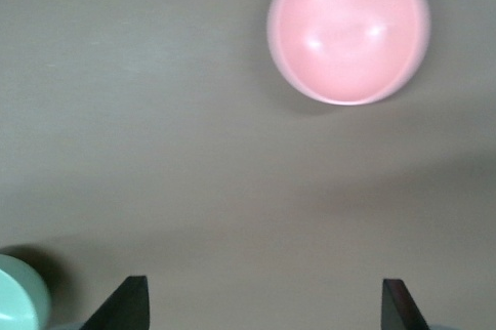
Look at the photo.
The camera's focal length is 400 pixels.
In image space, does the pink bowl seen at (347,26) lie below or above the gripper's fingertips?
above
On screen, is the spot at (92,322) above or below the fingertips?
below
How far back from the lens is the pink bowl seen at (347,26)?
~393 millimetres
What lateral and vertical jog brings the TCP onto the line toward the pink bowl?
65 millimetres right, then 148 millimetres up
